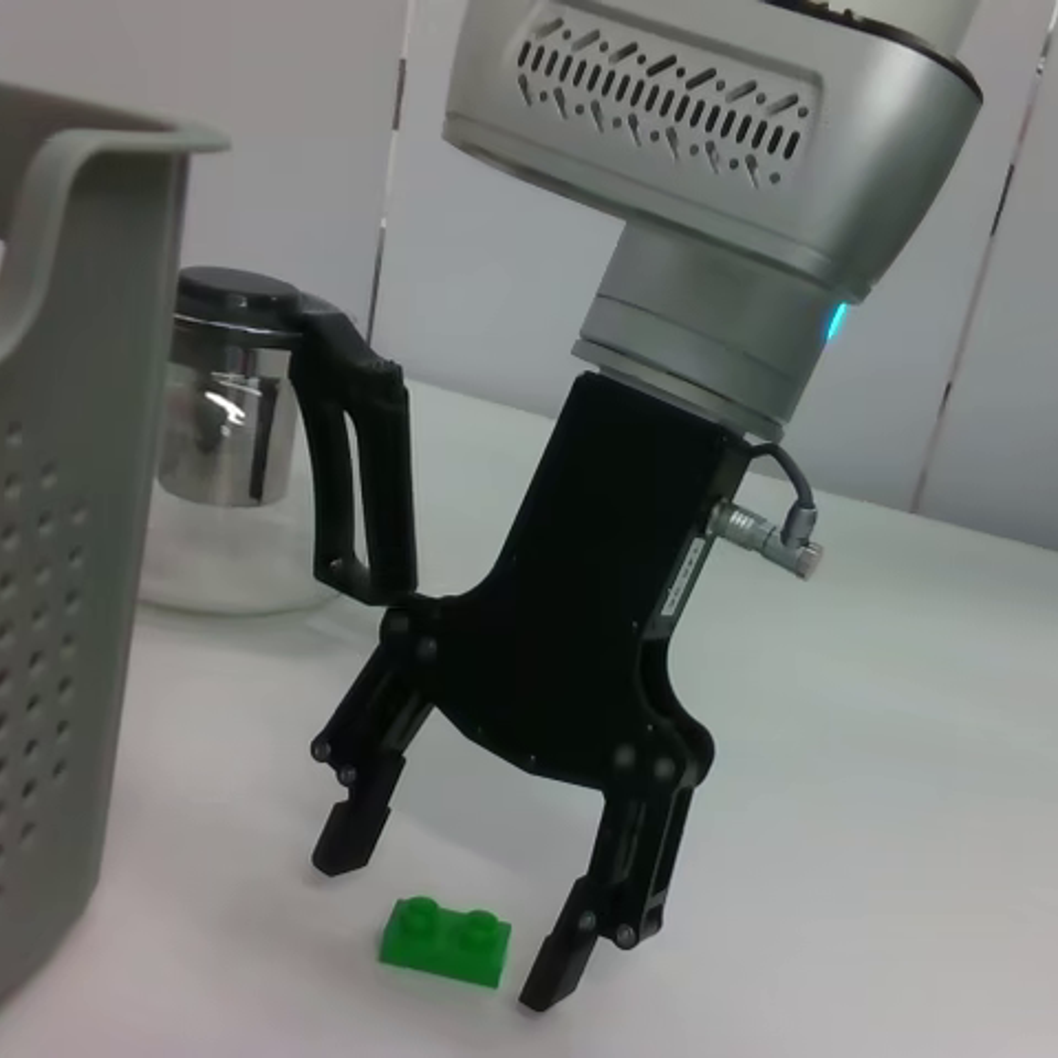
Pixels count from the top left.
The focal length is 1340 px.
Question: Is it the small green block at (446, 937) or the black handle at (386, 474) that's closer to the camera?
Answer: The small green block.

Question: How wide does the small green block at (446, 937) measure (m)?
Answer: 0.017 m.

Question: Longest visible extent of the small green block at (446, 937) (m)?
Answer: 0.032 m.

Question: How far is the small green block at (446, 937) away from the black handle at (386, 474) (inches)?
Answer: 7.5 in.

